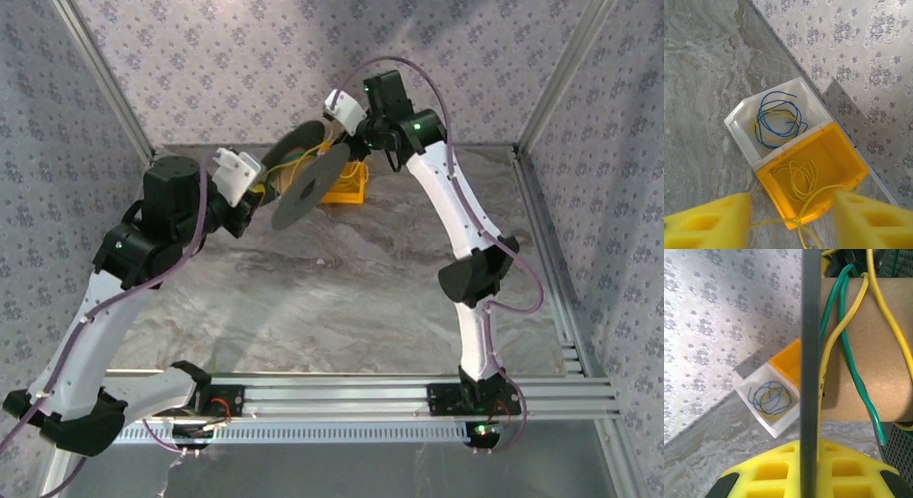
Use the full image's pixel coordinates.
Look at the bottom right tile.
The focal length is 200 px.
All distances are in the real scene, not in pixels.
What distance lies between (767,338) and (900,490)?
25.41 inches

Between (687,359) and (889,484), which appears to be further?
(687,359)

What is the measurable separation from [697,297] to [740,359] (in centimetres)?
21.7

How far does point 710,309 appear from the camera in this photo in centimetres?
52.9

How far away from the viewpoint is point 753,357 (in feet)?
2.225

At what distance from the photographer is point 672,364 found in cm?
54.2

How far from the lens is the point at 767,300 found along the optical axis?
606 millimetres

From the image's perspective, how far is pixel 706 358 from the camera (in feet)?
1.926

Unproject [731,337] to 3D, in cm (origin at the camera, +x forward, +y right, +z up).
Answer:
(60.0, -16.3, 10.2)

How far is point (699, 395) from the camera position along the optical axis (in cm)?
63.3

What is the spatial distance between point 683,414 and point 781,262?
0.531 metres

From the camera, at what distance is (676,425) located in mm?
637

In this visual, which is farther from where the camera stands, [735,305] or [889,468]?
[735,305]

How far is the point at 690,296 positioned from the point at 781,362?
287 mm

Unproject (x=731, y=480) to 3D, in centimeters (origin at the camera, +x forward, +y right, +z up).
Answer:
(6.2, -1.7, -3.2)

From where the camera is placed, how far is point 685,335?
1.725 feet

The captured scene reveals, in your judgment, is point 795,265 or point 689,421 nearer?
point 795,265
